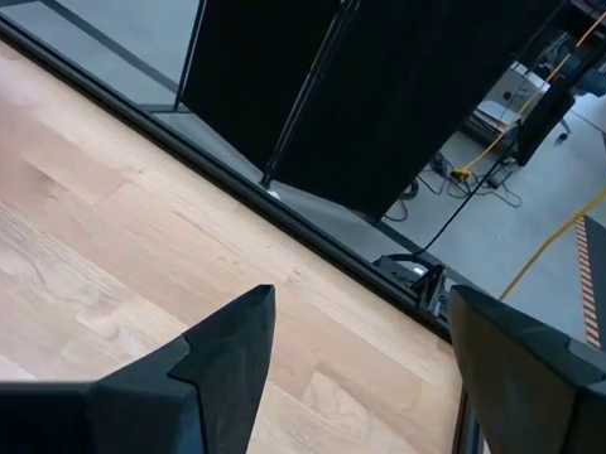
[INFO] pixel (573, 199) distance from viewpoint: 3.00 m
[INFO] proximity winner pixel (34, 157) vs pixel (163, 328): pixel (163, 328)
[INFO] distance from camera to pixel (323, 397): 0.37 m
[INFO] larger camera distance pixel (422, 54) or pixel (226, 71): pixel (226, 71)
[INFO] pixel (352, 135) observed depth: 1.54 m
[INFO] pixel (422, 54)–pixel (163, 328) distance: 1.22 m
